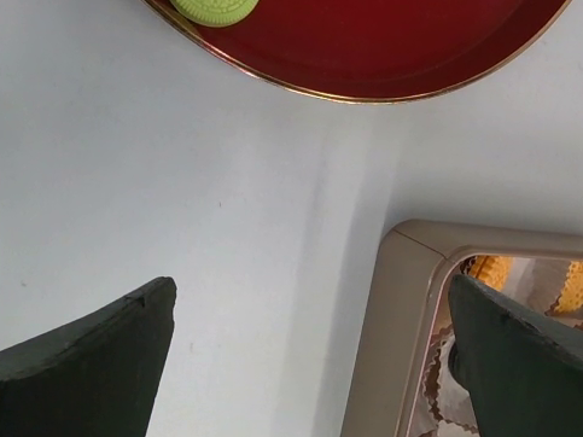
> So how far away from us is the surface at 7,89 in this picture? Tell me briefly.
20.0 centimeters, roughly.
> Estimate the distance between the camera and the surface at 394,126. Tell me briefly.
Roughly 25.8 centimeters.
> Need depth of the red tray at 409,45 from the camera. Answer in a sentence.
The depth is 24.4 centimeters.
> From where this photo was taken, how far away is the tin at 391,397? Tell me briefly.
24.5 centimeters.
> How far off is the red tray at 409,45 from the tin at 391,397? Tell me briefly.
18.6 centimeters
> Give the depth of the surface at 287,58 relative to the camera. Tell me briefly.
Around 22.6 centimeters.
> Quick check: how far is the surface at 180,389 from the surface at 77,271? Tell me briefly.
Somewhere around 8.4 centimeters.
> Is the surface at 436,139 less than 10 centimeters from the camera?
No.
